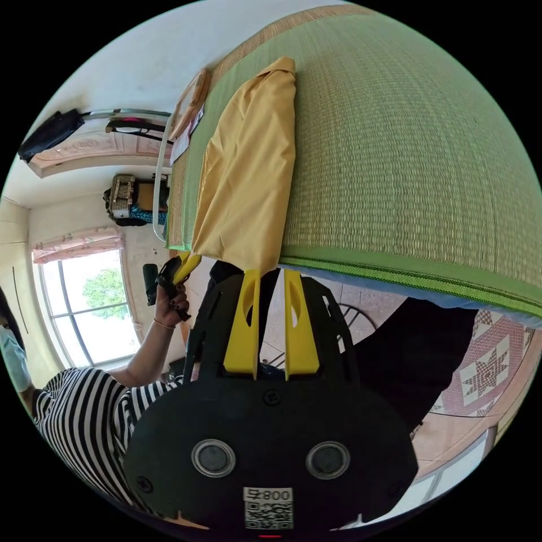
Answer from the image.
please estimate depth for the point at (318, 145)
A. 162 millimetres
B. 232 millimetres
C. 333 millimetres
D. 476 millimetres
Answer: A
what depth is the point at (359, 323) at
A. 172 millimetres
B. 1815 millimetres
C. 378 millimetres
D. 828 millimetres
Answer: D
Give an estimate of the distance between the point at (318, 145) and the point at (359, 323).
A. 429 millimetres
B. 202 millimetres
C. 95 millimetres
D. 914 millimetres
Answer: D
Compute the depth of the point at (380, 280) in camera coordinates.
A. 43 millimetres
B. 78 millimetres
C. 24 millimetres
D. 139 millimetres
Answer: D
